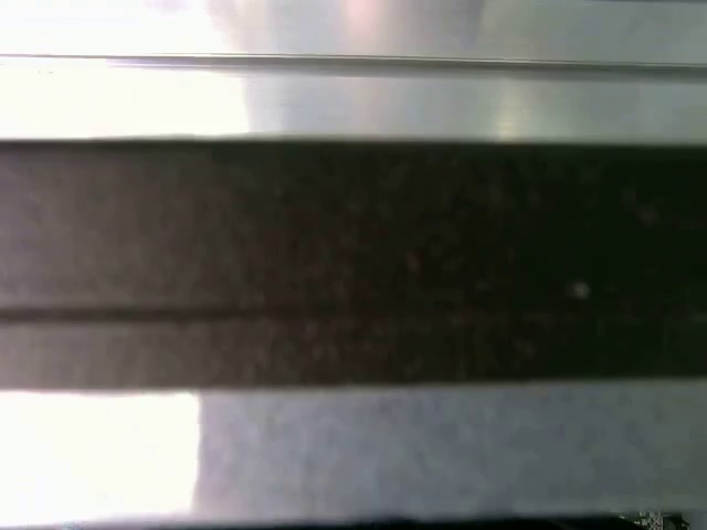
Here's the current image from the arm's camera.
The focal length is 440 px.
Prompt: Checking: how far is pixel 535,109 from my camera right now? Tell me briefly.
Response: The scene depth at pixel 535,109 is 0.195 meters.

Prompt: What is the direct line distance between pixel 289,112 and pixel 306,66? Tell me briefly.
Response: distance from pixel 289,112 to pixel 306,66 is roughly 0.022 meters

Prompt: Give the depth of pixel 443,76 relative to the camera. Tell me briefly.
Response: The distance from the camera to pixel 443,76 is 0.196 meters.

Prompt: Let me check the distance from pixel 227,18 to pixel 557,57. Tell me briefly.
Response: The distance of pixel 227,18 from pixel 557,57 is about 0.150 meters.

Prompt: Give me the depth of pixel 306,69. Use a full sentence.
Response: The estimated depth of pixel 306,69 from the camera is 0.194 meters.

